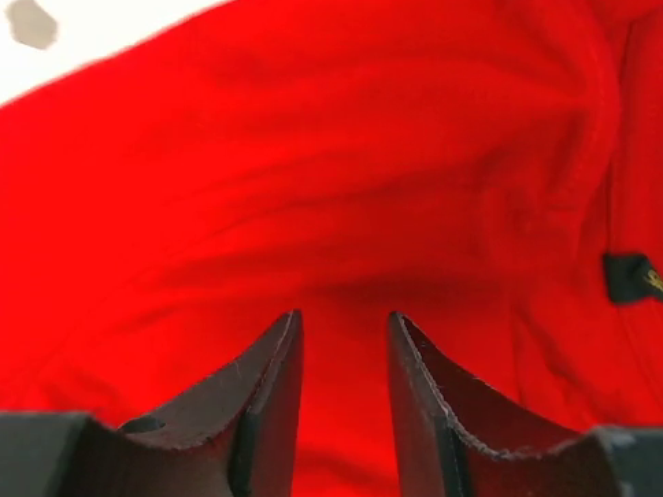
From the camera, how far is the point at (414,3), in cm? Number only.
13.3

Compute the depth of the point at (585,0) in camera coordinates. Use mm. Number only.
123

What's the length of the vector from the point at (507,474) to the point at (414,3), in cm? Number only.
12.1

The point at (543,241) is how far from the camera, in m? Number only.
0.147

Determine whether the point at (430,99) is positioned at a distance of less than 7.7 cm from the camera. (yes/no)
no

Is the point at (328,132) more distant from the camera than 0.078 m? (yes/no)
yes

